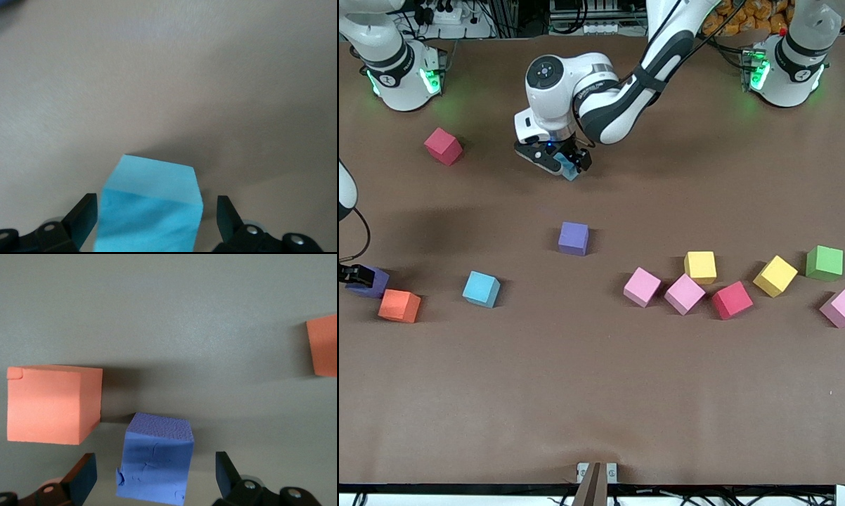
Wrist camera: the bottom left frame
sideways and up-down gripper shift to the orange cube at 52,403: Left 8.3 cm, up 4.1 cm.
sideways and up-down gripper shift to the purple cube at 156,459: Left 0.0 cm, down 0.7 cm.
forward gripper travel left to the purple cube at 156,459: 0.6 cm.
